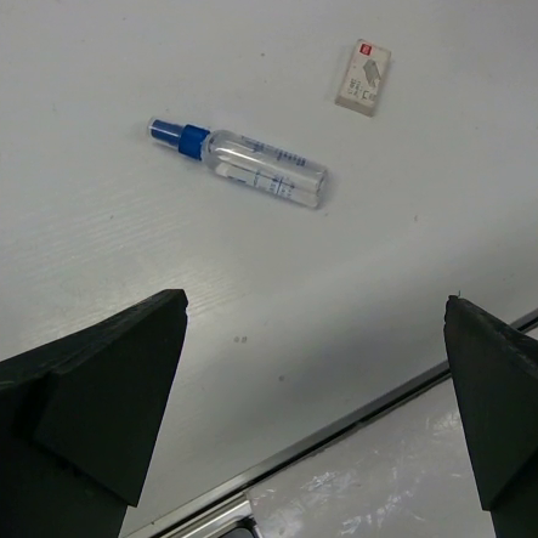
Exercise: find the lateral displacement from the fingertips to the small whitish block near x=368, y=67. Use metres. No need to be exact.

right 0.03 metres

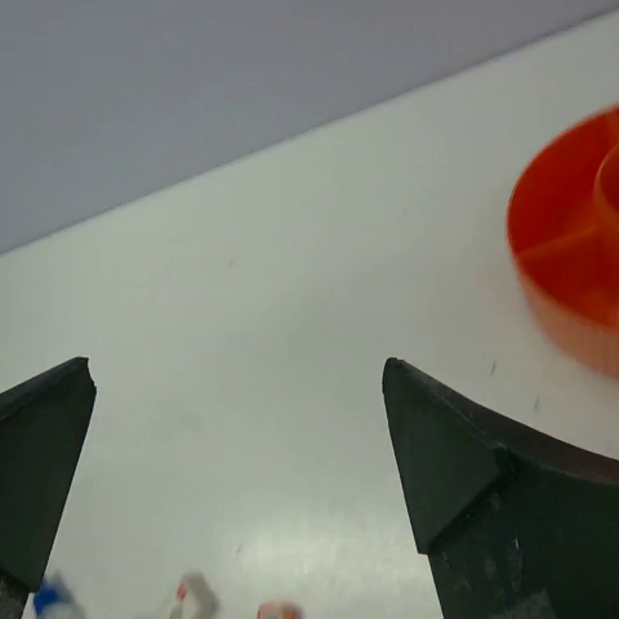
Exercise: find the lateral displacement from the fingertips to the small whitish block near x=191, y=600. Use metres. No need to be exact.

left 0.04 metres

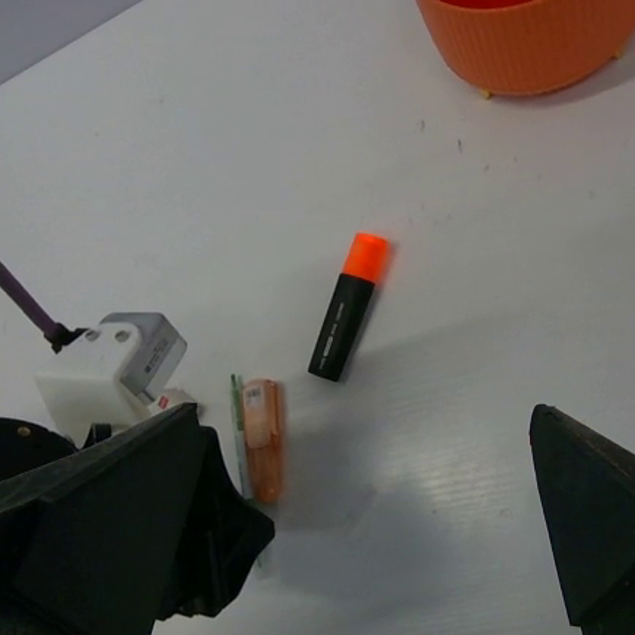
Exercise: find the lateral displacement from the fingertips to the round orange tub near x=511, y=47. Use metres. No need to be exact.

right 0.08 metres

